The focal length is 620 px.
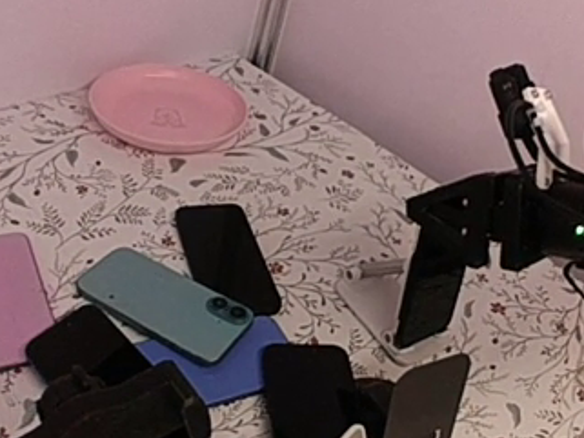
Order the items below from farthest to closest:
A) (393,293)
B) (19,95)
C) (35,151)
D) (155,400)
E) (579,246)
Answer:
(19,95)
(35,151)
(393,293)
(579,246)
(155,400)

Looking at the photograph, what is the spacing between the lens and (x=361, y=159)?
79.0cm

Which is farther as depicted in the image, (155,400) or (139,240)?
(139,240)

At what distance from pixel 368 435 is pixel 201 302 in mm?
176

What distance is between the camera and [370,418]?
45.3 centimetres

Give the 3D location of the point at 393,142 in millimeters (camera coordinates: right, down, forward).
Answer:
(146, -110, 877)

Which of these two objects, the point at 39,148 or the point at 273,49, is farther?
the point at 273,49

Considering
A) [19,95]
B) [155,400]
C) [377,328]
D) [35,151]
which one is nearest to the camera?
[155,400]

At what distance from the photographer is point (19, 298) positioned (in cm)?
47.6

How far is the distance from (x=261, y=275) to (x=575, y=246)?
0.935ft

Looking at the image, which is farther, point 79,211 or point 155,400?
point 79,211

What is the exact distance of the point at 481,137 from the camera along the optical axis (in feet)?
2.56

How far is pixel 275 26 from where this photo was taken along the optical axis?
94.2cm

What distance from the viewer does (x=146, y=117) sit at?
73.9cm

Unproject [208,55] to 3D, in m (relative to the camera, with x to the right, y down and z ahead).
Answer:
(-0.128, -0.247, 0.913)

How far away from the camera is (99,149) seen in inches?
26.55

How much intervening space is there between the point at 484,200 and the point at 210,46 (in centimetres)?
60.9

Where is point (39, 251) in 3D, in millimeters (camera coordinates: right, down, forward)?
(-230, 30, 533)

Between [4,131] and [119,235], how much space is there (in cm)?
21.9

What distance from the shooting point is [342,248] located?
63.8cm

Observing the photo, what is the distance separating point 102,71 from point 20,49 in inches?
5.20

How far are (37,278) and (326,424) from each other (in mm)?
267

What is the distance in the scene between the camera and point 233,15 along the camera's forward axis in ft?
2.95
